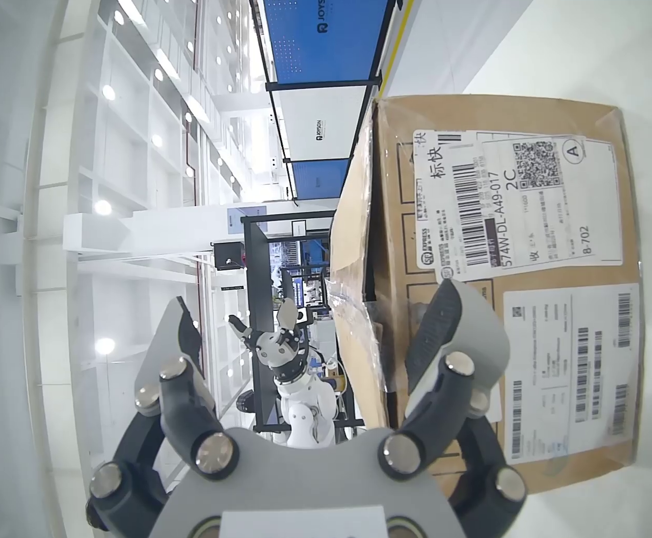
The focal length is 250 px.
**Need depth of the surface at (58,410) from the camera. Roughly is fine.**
~249 centimetres

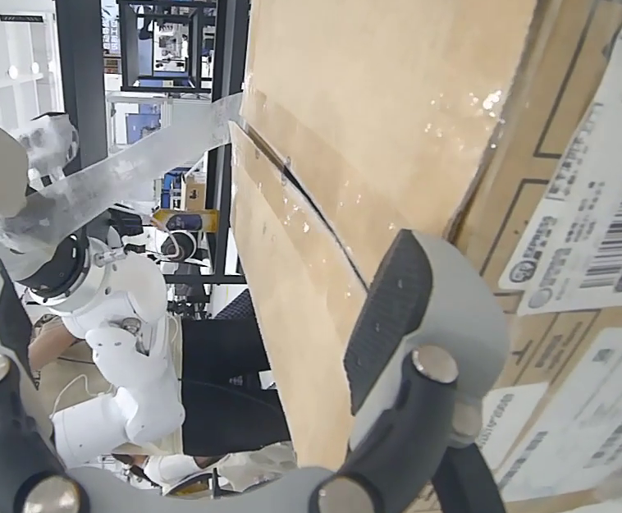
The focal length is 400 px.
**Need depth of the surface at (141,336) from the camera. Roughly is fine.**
~40 centimetres

